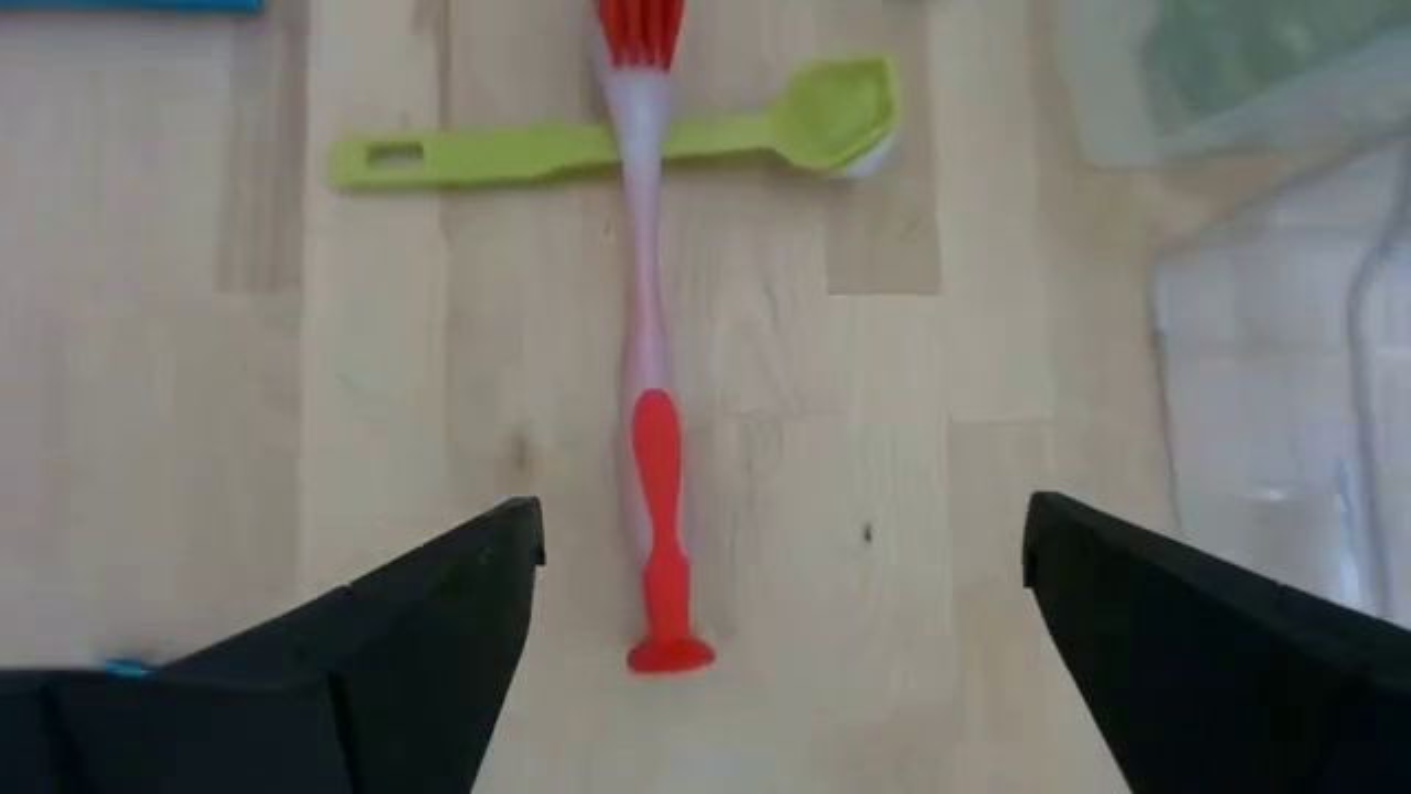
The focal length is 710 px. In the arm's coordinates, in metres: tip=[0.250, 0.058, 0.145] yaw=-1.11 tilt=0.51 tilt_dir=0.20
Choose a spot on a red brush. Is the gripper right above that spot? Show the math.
Red brush: pixel (633, 54)
Where the gripper would land: (681, 504)
Error right in the image ~ -0.020 m
Error up in the image ~ 0.146 m
Image right, in the arm's axes = (cos(yaw), sin(yaw)) = (cos(-1.11), sin(-1.11)) = (0.445, -0.896)
Image up, in the arm's axes = (-sin(yaw), cos(yaw)) = (0.896, 0.445)
Move = error right * image right + error up * image up = -0.020 * (0.445, -0.896) + 0.146 * (0.896, 0.445) = (0.122, 0.083) m
Target = tip + move = (0.250, 0.058) + (0.122, 0.083) = (0.372, 0.141) m
Length of the move = sqrt(0.122**2 + 0.083**2) = 0.148 m
Lined up (within 0.02 m)? 0.148 >= 0.02, so no
